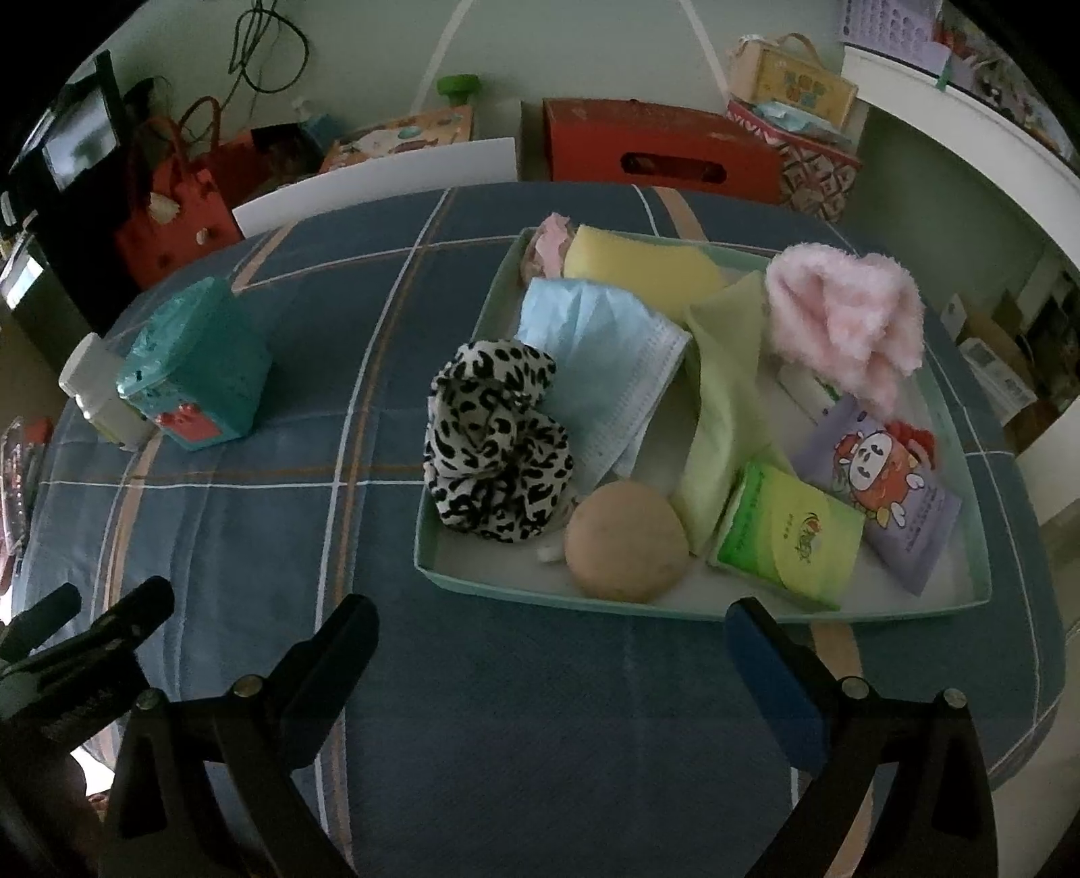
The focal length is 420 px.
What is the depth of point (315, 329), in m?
0.251
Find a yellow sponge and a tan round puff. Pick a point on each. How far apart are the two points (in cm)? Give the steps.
Yellow sponge: pixel (642, 267), depth ≈ 18.3 cm
Tan round puff: pixel (625, 551), depth ≈ 15.4 cm
Gap in the image plane ≈ 13.3 cm
Depth gap = 18.3 − 15.4 = 2.9 cm
Straight-line distance = √(gap in the image plane² + depth gap²) = √(13.3² + 2.9²) = 13.6 cm
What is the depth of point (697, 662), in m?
0.149
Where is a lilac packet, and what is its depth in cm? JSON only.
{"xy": [885, 487], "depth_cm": 14.8}
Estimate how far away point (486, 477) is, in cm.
14.8
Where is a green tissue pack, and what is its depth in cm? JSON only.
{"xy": [787, 537], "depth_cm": 14.5}
